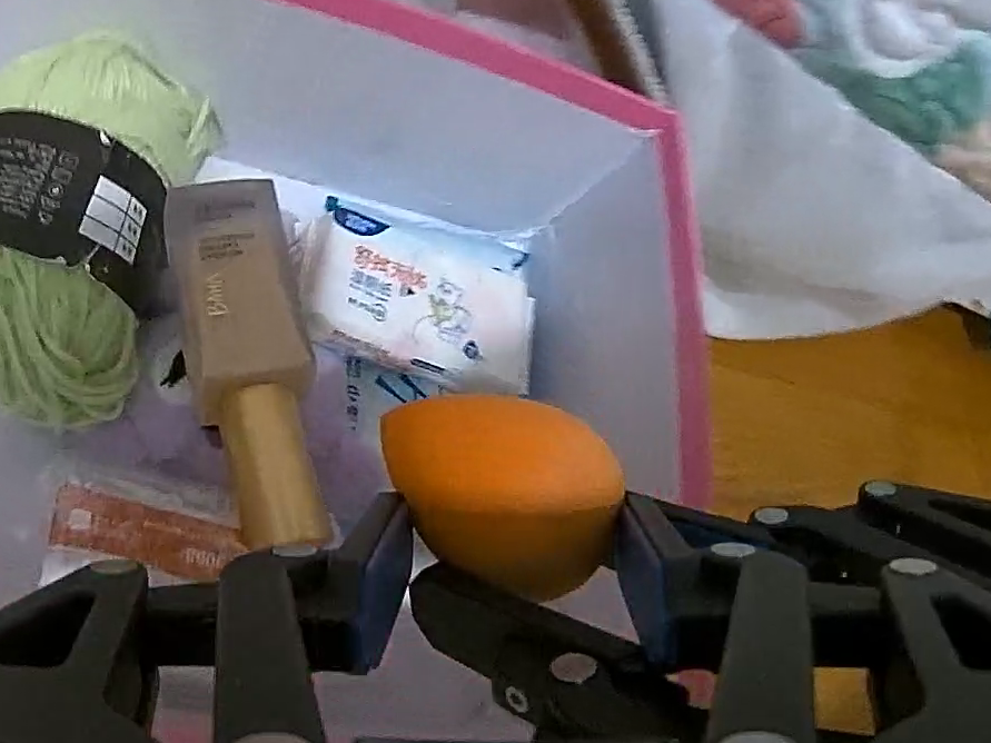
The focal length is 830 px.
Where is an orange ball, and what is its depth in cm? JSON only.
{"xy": [509, 485], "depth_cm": 14.0}
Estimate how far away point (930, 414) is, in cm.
49.0
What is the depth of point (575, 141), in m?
0.284
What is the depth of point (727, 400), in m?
0.399
